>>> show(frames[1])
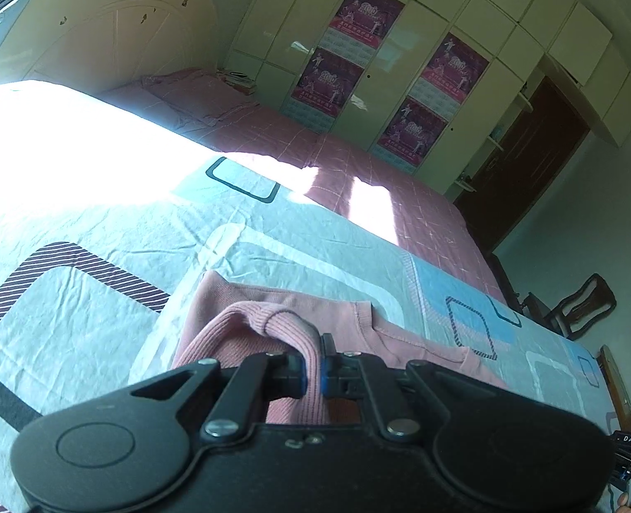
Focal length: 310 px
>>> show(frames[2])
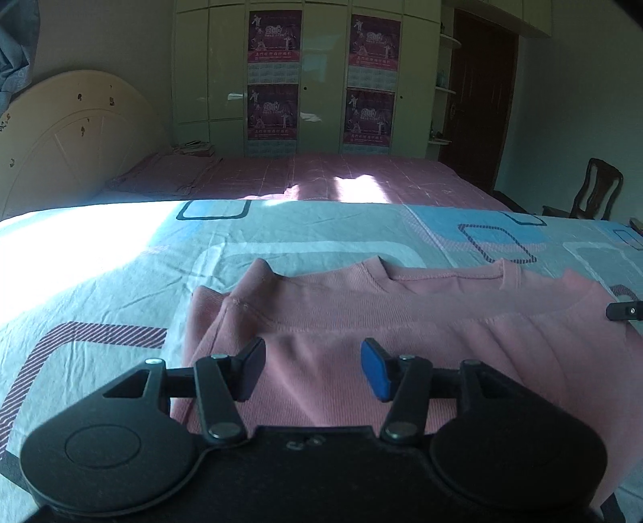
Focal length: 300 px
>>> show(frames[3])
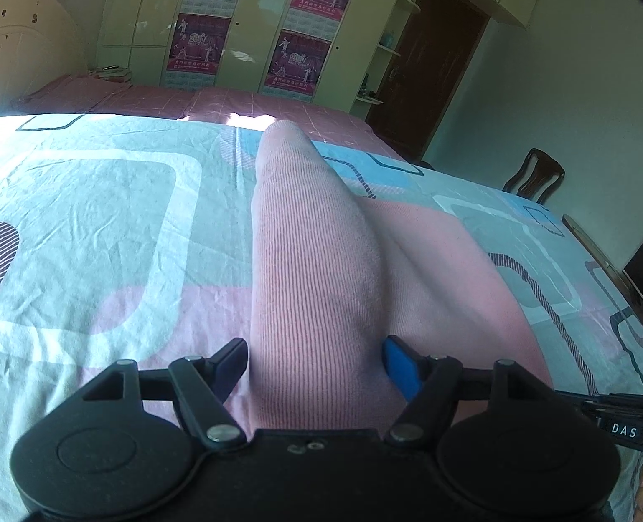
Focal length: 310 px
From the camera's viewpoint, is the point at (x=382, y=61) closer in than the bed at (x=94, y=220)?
no
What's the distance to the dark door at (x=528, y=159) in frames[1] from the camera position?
Around 255 centimeters.
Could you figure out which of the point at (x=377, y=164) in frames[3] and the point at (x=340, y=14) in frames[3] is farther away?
The more distant is the point at (x=340, y=14) in frames[3].
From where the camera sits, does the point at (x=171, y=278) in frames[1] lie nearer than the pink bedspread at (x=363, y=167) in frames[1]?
yes
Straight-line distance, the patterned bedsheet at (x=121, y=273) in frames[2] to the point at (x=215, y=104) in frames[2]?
The distance is about 222 centimeters.
